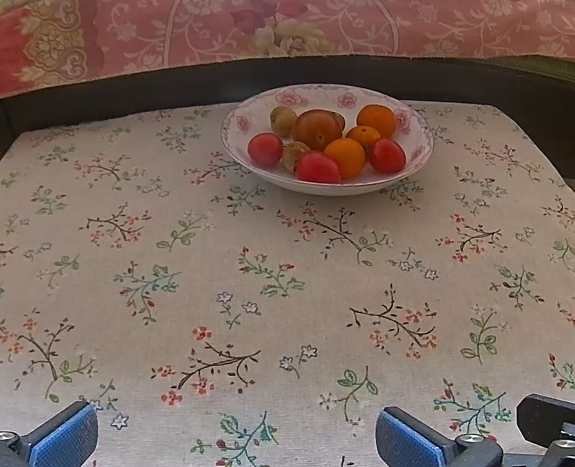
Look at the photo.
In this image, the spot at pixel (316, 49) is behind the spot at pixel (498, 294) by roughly 17.4 cm.
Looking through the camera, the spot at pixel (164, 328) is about 25.4 cm away.
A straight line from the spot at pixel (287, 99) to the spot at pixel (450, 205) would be 19.1 cm long.
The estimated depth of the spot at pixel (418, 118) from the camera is 38.5 cm.
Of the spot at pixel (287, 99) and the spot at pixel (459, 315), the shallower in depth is the spot at pixel (459, 315).
